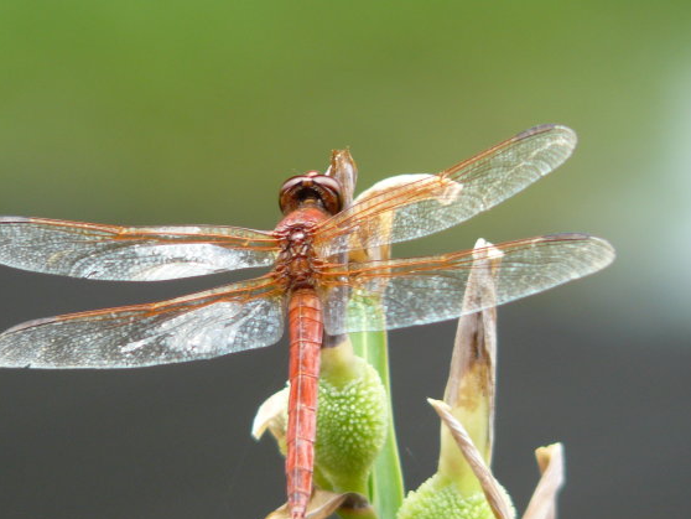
Is the red dragonfly @ column 291, row 279 in excess of 5 inches from the lens? True or false?
=> True
Estimate depth: the green seed pod @ column 348, row 420.
=> 5.8 inches
How far does the camera sit from the spot at pixel column 62, row 358?
=> 6.6 inches
Distance of the red dragonfly @ column 291, row 279 relative to the green seed pod @ column 348, row 420?
=> 1.3 inches
The spot at pixel column 94, row 255 to the spot at pixel column 310, row 198, how far?
=> 1.2 inches
Tell me the distance from the viewpoint to the spot at pixel column 139, row 237.
=> 7.1 inches
Could you estimate how far the spot at pixel column 94, row 255 is from the camera?
=> 7.1 inches
